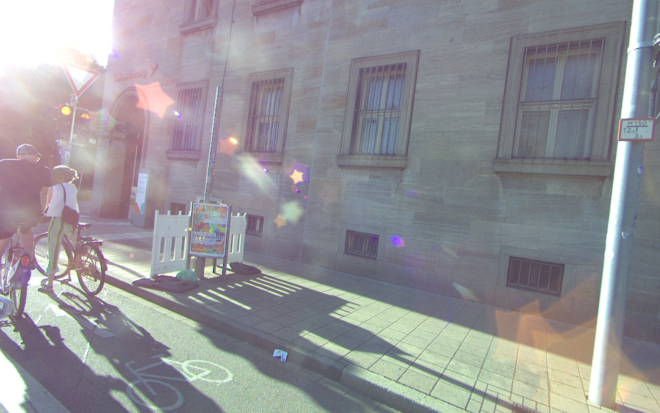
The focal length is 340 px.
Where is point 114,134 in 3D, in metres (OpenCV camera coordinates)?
(-8.72, -3.14, 13.62)

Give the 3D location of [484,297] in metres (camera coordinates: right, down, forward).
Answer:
(2.80, 1.44, 6.20)

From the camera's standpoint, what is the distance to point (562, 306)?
5582mm

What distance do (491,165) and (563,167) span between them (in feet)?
3.67

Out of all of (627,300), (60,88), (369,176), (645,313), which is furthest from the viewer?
(60,88)

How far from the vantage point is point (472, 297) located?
6305 millimetres

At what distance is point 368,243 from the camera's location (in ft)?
25.5

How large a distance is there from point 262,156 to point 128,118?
27.8ft

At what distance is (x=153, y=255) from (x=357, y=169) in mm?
4977

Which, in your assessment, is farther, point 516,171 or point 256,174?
point 256,174

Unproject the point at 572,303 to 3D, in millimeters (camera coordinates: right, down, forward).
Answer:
(3927, 1366, 5524)

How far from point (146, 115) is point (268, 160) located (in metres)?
6.29

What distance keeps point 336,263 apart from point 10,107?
4041 centimetres

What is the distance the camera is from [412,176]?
705cm

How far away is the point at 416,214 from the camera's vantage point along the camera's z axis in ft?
22.8

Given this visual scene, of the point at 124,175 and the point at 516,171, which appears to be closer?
the point at 516,171

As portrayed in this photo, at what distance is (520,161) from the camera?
592 centimetres

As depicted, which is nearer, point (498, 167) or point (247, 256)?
point (498, 167)

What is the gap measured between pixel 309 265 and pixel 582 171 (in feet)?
18.5

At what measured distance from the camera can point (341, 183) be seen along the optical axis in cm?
790

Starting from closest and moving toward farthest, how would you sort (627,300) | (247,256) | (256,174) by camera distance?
(627,300) → (247,256) → (256,174)

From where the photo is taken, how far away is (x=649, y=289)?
500 cm

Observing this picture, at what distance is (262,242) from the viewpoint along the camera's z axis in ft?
29.6
